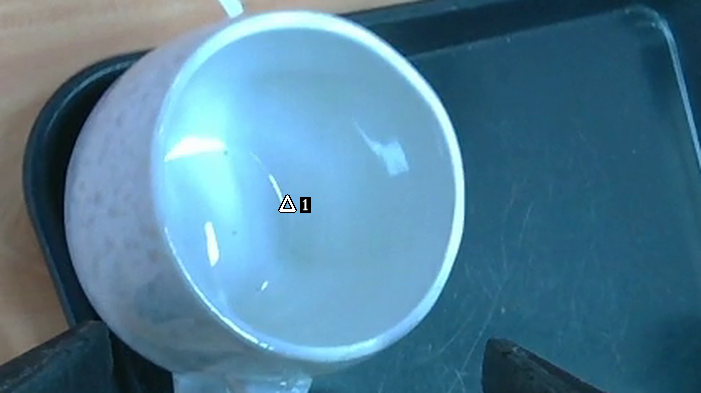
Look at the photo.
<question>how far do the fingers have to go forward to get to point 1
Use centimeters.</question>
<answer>6.9 cm</answer>
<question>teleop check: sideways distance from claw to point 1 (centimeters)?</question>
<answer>left by 0.4 cm</answer>
